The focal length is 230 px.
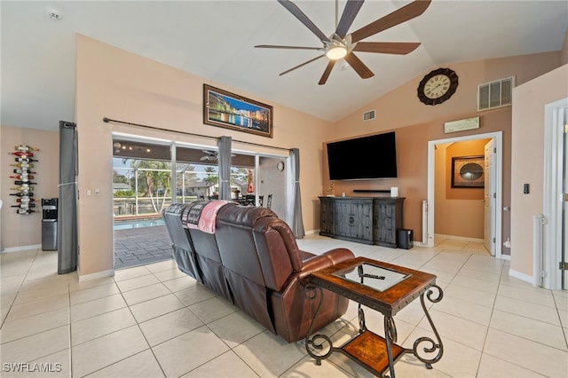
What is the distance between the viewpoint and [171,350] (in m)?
1.76

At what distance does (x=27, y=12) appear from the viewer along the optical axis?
257 cm

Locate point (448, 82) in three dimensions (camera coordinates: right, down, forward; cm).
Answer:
(341, -222, 467)

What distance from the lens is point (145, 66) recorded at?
11.9ft

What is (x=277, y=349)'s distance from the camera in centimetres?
177

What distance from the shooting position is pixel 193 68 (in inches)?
158

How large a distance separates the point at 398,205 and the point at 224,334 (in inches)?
172

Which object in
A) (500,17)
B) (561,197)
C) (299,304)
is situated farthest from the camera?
(500,17)

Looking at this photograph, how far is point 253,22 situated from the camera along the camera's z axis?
10.8ft

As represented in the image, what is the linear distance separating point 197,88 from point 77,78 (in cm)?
169

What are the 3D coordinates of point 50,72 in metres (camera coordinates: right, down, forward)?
(-3.62, -1.81, 3.49)

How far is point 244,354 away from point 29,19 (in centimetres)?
431

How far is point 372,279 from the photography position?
1565 mm

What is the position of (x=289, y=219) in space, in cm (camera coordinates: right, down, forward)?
(15, 80, 587)

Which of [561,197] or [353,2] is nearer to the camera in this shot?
[353,2]

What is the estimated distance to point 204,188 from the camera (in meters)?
5.33

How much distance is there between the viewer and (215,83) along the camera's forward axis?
14.5 feet

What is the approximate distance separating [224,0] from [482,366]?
4.45 metres

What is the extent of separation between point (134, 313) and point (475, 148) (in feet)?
23.0

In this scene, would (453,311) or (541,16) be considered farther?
(541,16)

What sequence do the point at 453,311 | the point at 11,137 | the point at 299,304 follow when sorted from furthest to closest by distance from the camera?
the point at 11,137 > the point at 453,311 > the point at 299,304

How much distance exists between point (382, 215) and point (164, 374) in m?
4.64

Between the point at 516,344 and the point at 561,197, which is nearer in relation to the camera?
the point at 516,344
